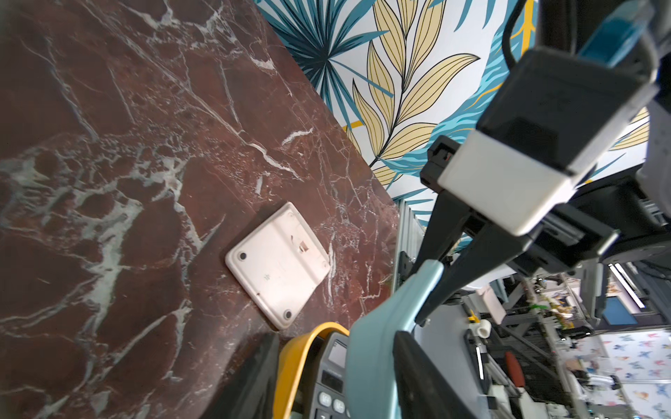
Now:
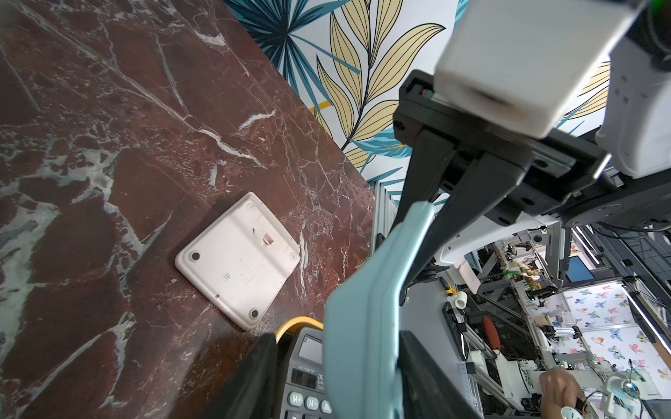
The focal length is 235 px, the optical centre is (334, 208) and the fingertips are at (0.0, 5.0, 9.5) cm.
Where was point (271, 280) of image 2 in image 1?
[304, 285]
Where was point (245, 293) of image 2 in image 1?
[281, 294]
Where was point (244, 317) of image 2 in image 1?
[279, 317]
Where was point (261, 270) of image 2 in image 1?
[296, 274]
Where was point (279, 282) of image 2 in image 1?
[311, 288]
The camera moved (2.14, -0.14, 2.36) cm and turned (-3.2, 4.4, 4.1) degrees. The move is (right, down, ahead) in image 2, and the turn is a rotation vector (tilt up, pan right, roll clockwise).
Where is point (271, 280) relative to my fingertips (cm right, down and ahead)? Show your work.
In image 1: (304, 285)
Lens distortion: small
With the camera's turn undone = (304, 285) rotated by (3.2, -4.4, -4.1) degrees = (291, 274)
Parallax in x = 291 - 271 = 20 px
Pixels from centre = 291 - 334 = -43 px
Depth = (focal length * move right - pixels from centre * move ahead) / parallax = (235 * 2.14 - (-43) * 2.36) / 20 = (502.9 - (-101.48)) / 20 = 604.38 / 20 = 30.2 cm
Right of the camera ≈ -8.2 cm
Down from the camera ≈ 8.6 cm
Offset = (right, down, depth) - fingertips = (-8.2, 8.6, 30.2) - (0.0, 5.0, 9.5) = (-8.2, 3.6, 20.7) cm
Would closing now pinch that exact spot? no
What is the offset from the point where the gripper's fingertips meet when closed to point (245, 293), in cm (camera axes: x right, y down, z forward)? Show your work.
In image 1: (281, 294)
Lens distortion: small
With the camera's turn undone = (281, 294) rotated by (3.2, -4.4, -4.1) degrees = (269, 285)
Parallax in x = 269 - 245 = 24 px
Pixels from centre = 269 - 334 = -65 px
Depth = (focal length * move right - pixels from centre * move ahead) / parallax = (235 * 2.14 - (-65) * 2.36) / 24 = (502.9 - (-153.4)) / 24 = 656.3 / 24 = 27.3 cm
Right of the camera ≈ -10.4 cm
Down from the camera ≈ 9.2 cm
Offset = (right, down, depth) - fingertips = (-10.4, 9.2, 27.3) - (0.0, 5.0, 9.5) = (-10.4, 4.2, 17.8) cm
Would closing now pinch that exact spot? no
